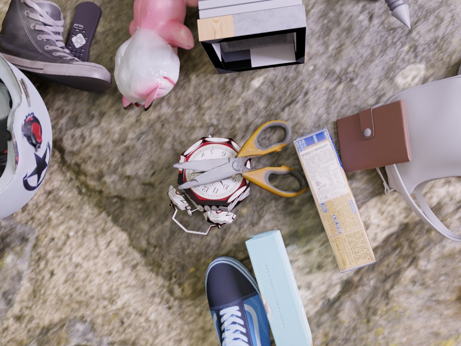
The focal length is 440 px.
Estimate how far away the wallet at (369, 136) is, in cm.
64.3
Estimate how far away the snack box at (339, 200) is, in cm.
65.8
